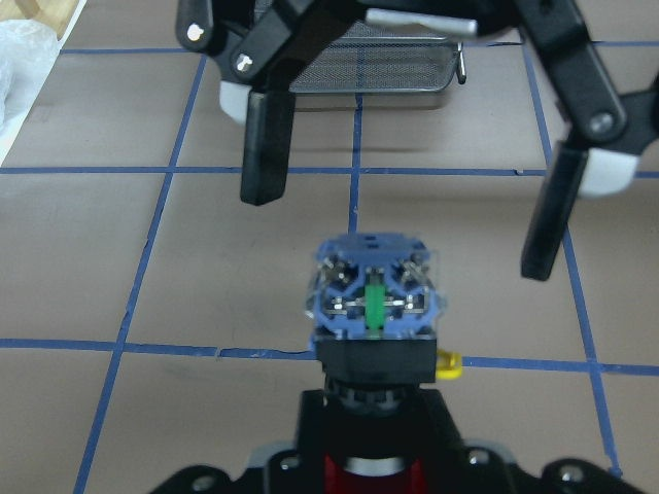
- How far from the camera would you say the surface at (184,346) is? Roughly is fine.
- around 49 cm
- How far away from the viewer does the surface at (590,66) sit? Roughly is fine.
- around 12 cm
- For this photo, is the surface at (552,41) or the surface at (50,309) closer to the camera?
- the surface at (552,41)
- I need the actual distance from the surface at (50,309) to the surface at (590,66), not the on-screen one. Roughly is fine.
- around 57 cm
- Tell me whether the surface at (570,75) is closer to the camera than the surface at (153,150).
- yep
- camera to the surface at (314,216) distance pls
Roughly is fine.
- around 57 cm
